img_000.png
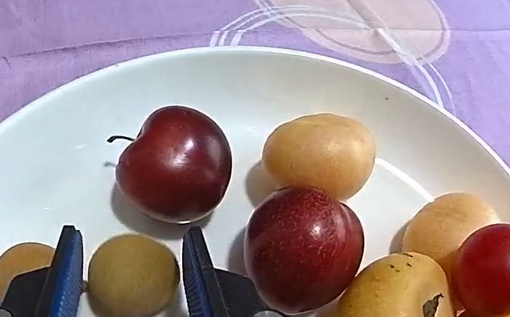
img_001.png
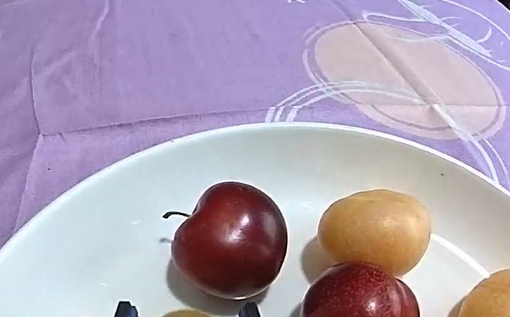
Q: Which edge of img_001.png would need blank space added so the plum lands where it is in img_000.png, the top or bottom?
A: bottom
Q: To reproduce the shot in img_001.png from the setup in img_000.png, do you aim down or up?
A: up
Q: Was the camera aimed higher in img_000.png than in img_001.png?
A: no
